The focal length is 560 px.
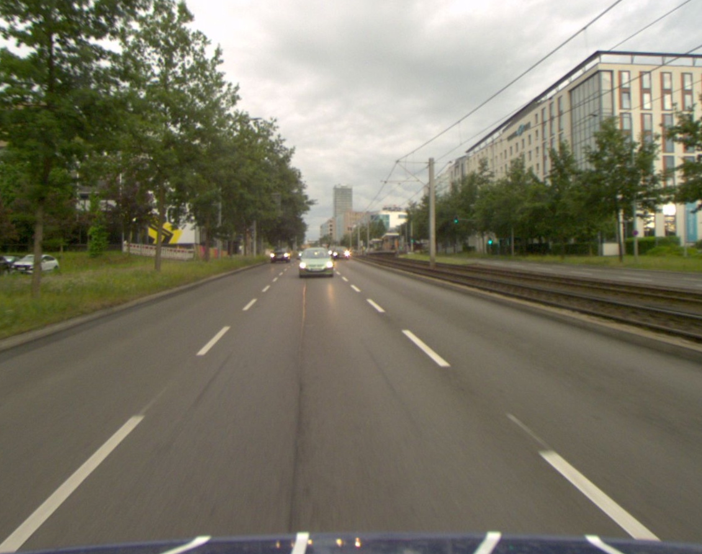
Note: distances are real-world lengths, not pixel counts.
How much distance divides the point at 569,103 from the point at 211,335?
269 feet

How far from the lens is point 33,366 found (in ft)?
26.3

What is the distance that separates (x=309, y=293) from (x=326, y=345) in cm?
1011

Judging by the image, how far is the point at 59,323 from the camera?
1110 centimetres

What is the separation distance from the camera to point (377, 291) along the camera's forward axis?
1963 cm

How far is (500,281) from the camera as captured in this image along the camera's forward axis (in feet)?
78.9

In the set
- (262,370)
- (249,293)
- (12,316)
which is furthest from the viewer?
(249,293)

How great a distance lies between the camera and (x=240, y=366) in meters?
8.00

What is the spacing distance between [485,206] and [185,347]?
69131mm

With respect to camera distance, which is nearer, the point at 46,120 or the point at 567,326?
the point at 567,326

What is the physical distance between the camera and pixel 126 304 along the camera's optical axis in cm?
1512

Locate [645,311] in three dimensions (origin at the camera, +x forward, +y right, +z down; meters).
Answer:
(13.71, 6.68, 0.76)

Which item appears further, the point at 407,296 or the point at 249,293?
the point at 249,293

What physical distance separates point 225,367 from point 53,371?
2432mm

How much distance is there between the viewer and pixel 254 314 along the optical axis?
45.9ft

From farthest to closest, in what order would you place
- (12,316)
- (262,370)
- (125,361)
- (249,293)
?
(249,293) > (12,316) > (125,361) > (262,370)

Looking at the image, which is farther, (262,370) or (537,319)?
(537,319)

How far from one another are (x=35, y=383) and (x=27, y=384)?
0.34 ft

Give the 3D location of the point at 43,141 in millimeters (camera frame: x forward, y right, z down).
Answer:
(11832, -6855, -2988)

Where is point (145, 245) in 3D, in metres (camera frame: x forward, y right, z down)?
(50.74, -19.26, -2.92)

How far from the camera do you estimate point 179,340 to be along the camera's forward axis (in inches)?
402

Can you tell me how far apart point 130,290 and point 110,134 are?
4932 millimetres

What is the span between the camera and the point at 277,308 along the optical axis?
1531cm
